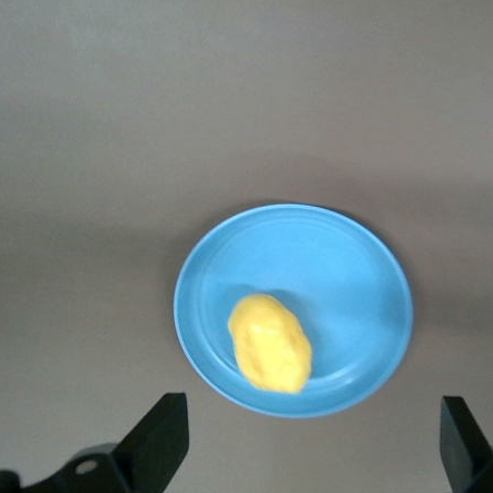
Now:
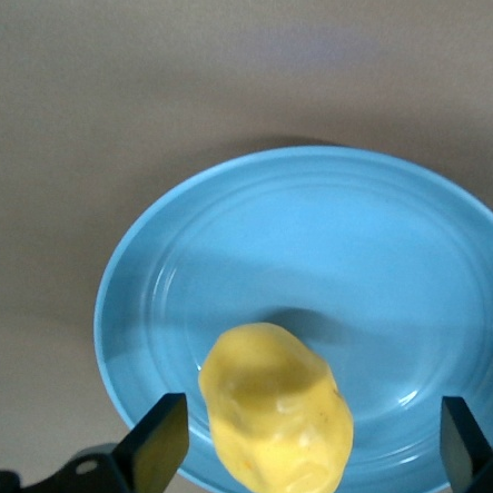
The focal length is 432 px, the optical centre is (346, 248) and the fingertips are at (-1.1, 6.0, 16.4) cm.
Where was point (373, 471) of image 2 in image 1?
[331, 389]
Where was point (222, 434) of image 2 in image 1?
[241, 350]
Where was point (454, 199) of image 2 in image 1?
[359, 231]
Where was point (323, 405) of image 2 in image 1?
[292, 333]
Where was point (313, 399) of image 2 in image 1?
[287, 329]
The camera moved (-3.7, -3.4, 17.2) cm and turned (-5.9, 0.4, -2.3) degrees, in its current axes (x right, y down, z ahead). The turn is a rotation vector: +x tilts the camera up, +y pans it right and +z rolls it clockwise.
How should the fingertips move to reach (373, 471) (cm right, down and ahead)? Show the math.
Match in image 1: (331, 389)
Lens distortion: small
With the camera's turn undone = (331, 389) rotated by (5.9, -0.4, 2.3) degrees = (324, 341)
Parallax in y = 341 − 471 = -130 px
Pixels from centre = 341 − 248 = 93 px
Depth = (focal length × move down − pixels from centre × move ahead) ÷ parallax = (432 × (-3.4) − 93 × 17.2) ÷ (-130) = (-1468.8 − 1599.6) ÷ (-130) = -3068.4 ÷ (-130) = 23.6 cm
Right of the camera = (x − centre x) × depth ÷ focal length = (373 − 346) × 23.6 ÷ 432 = 1.5 cm
Down from the camera = (y − centre y) × depth ÷ focal length = (471 − 248) × 23.6 ÷ 432 = 12.2 cm
From the fingertips = (right, down, depth) − fingertips = (1.5, 12.2, 23.6) − (-1.1, 6.0, 16.4) = (2.6, 6.2, 7.2) cm
Between the fingers? no
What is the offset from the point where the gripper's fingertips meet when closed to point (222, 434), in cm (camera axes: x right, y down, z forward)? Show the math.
Match in image 1: (241, 350)
Lens distortion: small
With the camera's turn undone = (241, 350) rotated by (5.9, -0.4, 2.3) degrees = (237, 300)
Parallax in y = 300 − 434 = -134 px
Pixels from centre = 300 − 248 = 52 px
Depth = (focal length × move down − pixels from centre × move ahead) ÷ parallax = (432 × (-3.4) − 52 × 17.2) ÷ (-134) = (-1468.8 − 894.4) ÷ (-134) = -2363.2 ÷ (-134) = 17.6 cm
Right of the camera = (x − centre x) × depth ÷ focal length = (222 − 346) × 17.6 ÷ 432 = -5.1 cm
Down from the camera = (y − centre y) × depth ÷ focal length = (434 − 248) × 17.6 ÷ 432 = 7.6 cm
From the fingertips = (right, down, depth) − fingertips = (-5.1, 7.6, 17.6) − (-1.1, 6.0, 16.4) = (-4.0, 1.6, 1.2) cm
Between the fingers? maybe
